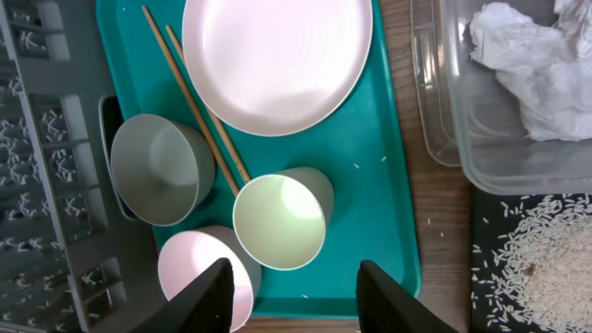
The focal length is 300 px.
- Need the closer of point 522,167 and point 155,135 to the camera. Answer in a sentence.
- Between point 522,167 and point 155,135, the one that comes first in depth is point 522,167.
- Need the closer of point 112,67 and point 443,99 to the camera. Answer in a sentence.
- Between point 112,67 and point 443,99, the one that comes first in depth is point 443,99.
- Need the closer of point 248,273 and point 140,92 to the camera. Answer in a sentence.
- Between point 248,273 and point 140,92, the one that comes first in depth is point 248,273.
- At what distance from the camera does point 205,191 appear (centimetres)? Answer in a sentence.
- The z-distance from the camera to point 205,191 is 31.7 centimeters.
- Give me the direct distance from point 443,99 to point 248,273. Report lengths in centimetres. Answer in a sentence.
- The distance separating point 443,99 and point 248,273 is roughly 24.0 centimeters.
